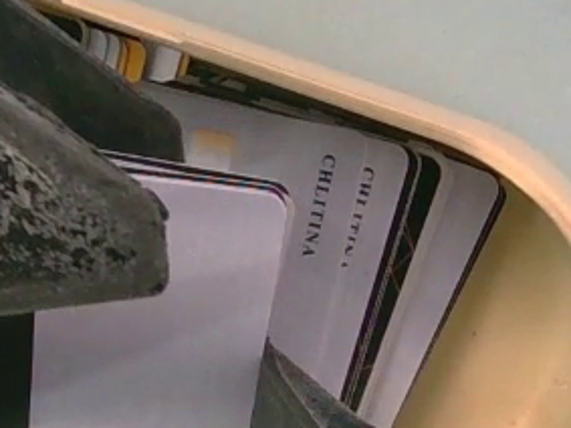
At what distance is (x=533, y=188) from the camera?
130 mm

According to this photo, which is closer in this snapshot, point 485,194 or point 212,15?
point 485,194

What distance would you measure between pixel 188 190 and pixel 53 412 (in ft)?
0.14

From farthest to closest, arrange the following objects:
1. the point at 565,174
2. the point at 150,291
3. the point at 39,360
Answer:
the point at 565,174 → the point at 39,360 → the point at 150,291

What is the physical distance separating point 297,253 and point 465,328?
4.6 centimetres

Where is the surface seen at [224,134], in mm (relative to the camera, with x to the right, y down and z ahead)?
(-11, -14, 152)

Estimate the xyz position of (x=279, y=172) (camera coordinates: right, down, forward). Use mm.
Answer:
(-2, -7, 149)

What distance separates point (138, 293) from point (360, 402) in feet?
0.19

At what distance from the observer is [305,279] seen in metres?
0.15

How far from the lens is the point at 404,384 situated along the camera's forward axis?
0.15 m

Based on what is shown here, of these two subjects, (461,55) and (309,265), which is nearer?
(309,265)

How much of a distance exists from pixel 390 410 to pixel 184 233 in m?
0.05

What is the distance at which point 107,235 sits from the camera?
0.10 meters

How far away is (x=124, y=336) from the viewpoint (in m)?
0.13

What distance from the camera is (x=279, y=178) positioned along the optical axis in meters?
0.15

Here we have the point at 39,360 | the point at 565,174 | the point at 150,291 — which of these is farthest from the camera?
the point at 565,174

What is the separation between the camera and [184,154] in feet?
0.51

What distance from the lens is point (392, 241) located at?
145 mm

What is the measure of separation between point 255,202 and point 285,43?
67 millimetres

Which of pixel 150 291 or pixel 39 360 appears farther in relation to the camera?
pixel 39 360

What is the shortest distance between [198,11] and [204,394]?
0.297ft

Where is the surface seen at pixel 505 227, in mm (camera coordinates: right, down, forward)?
(40, 3, 174)

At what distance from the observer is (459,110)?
17.6 centimetres
